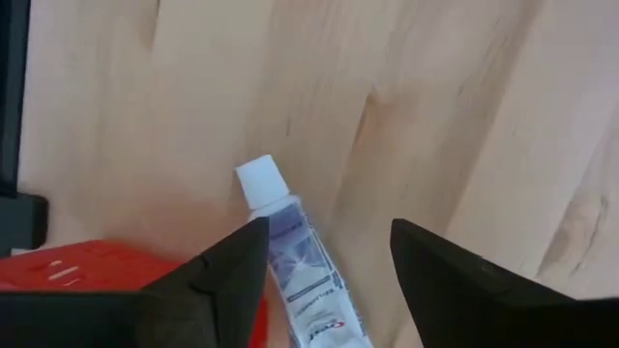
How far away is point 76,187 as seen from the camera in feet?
0.480

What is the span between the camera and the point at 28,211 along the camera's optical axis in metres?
0.146

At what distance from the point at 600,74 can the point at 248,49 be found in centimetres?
13.4

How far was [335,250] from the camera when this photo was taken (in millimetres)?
139

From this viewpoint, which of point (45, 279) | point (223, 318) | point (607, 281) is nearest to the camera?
point (223, 318)

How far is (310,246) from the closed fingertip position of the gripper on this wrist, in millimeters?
19

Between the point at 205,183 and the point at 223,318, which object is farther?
the point at 205,183

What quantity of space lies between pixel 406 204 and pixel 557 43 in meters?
0.082

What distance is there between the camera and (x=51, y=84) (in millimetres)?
138

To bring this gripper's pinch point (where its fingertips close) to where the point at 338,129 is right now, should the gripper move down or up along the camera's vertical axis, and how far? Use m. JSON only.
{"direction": "up", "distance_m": 0.038}

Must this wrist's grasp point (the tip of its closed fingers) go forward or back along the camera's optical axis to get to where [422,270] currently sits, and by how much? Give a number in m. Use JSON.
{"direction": "back", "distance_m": 0.027}

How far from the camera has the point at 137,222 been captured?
0.481 ft

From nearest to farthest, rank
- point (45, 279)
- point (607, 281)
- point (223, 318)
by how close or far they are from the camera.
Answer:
point (223, 318)
point (45, 279)
point (607, 281)

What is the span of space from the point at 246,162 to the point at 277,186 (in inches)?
0.84

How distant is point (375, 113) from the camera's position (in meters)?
0.127

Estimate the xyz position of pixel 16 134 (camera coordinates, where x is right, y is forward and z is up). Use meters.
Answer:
(-0.134, 0.144, 0.019)

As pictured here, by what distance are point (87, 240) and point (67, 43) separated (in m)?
0.090

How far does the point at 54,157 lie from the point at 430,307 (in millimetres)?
168

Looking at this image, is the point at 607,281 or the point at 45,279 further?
the point at 607,281

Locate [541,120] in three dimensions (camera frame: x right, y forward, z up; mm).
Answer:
(91, 121, 22)

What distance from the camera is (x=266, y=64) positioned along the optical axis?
12.7cm

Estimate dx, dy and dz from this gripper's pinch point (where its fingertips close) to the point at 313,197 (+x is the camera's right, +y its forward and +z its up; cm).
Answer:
(-0.7, 2.7, 0.9)

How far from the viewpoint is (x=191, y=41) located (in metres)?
0.129

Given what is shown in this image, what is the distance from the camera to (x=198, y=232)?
0.144 metres

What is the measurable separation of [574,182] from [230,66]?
14.6 cm

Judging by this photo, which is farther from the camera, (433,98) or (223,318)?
(433,98)

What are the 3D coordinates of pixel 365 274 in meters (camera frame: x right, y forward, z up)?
(0.026, 0.140, -0.044)
